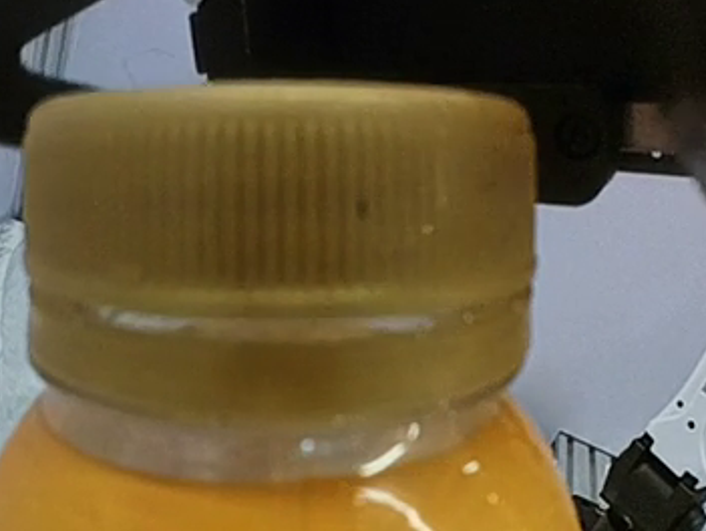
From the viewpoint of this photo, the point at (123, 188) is 53mm away.
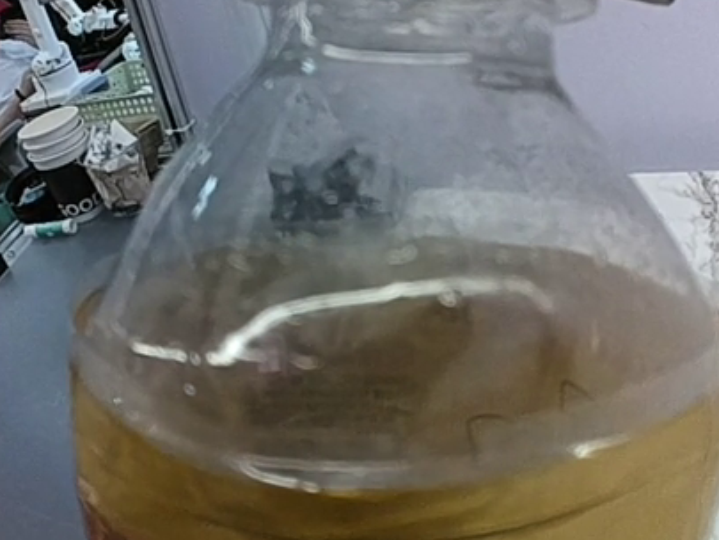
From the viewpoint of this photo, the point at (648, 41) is 588mm away.
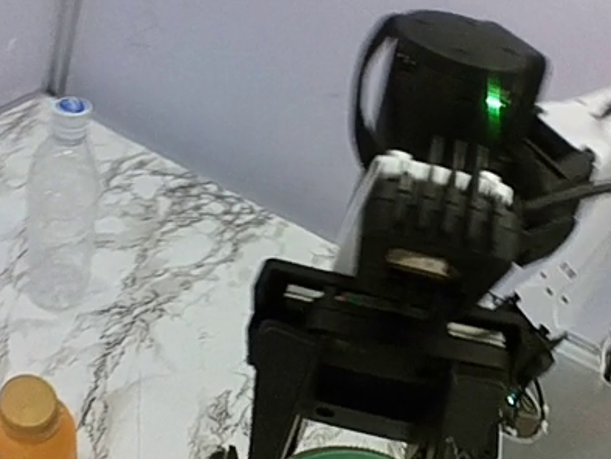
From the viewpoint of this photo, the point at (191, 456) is 417mm away.
